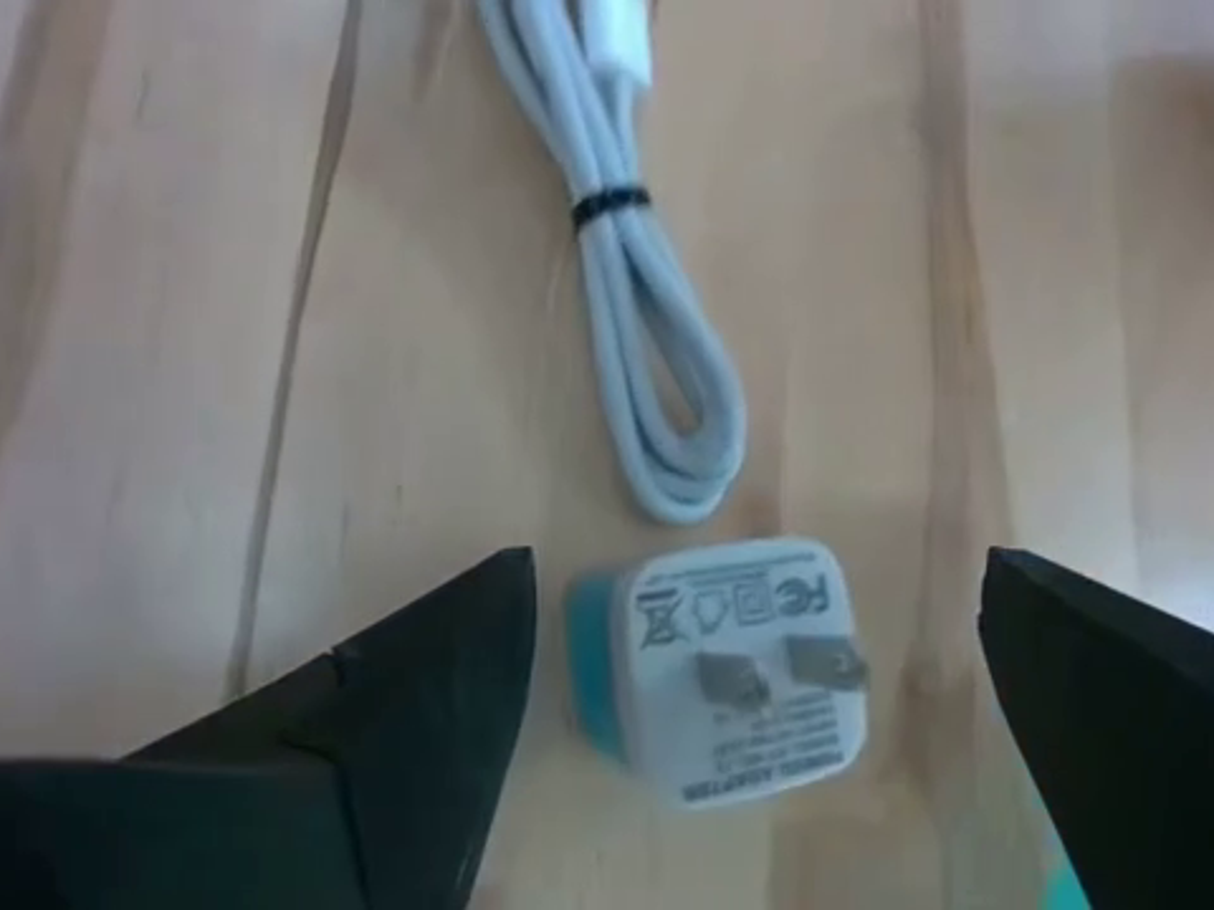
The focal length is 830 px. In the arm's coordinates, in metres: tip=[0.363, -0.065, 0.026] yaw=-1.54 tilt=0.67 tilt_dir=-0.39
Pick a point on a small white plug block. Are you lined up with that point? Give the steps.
Small white plug block: at (722, 663)
Going straight down, the gripper lands at: (771, 595)
Offset right in the image ≈ -0.006 m
Offset up in the image ≈ -0.009 m
Image right, in the arm's axes = (cos(yaw), sin(yaw)) = (cos(-1.54), sin(-1.54)) = (0.031, -1.000)
Image up, in the arm's axes = (-sin(yaw), cos(yaw)) = (1.000, 0.031)
Move = offset right × image right + offset up × image up = -0.006 × (0.031, -1.000) + (-0.009) × (1.000, 0.031) = (-0.009, 0.006) m
Target = tip + move = (0.363, -0.065) + (-0.009, 0.006) = (0.354, -0.059) m
Distance to move = √((-0.009)² + 0.006²) = 0.011 m
Lined up (within 0.02 m)? 0.011 < 0.02, so yes
